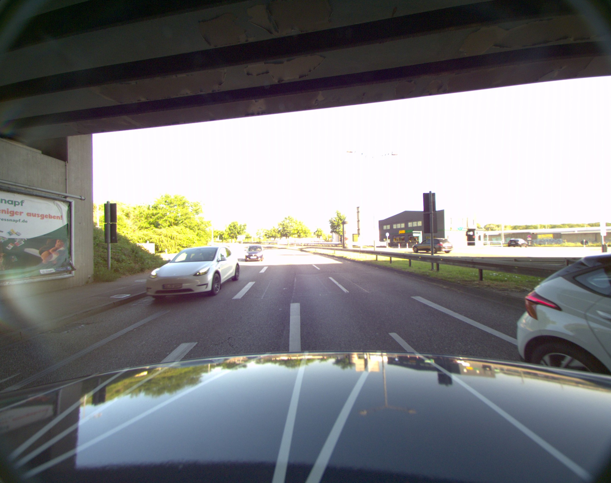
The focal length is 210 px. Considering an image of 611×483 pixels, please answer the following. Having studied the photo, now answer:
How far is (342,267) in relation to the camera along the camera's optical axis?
13653mm

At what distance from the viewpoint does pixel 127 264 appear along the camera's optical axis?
460 inches

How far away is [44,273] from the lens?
266 inches

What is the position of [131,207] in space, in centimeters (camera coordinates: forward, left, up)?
(6671, 5433, 1120)

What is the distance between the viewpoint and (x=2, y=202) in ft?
19.3

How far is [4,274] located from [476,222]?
5922 centimetres

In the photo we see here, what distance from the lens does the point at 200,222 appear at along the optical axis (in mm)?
50960

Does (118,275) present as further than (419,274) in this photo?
Yes

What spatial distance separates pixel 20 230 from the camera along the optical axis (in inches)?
247

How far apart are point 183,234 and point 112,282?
40231 mm

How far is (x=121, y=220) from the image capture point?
43.8 meters

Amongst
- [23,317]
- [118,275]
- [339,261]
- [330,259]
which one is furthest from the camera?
[330,259]

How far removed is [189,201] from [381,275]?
58711 mm

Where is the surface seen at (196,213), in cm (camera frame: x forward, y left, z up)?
(5810, 2971, 812)

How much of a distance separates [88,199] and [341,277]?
10.7m

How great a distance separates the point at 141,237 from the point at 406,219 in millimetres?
55080

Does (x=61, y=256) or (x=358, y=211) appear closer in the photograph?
(x=61, y=256)

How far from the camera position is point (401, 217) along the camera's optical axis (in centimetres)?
5104

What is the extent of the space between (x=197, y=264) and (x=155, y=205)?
182 ft

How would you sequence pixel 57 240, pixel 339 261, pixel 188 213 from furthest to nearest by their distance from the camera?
pixel 188 213 > pixel 339 261 > pixel 57 240

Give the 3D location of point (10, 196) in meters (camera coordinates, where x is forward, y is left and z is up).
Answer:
(6.05, 8.37, 1.33)

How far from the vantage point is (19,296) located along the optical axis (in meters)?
6.30

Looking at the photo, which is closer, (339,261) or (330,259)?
(339,261)
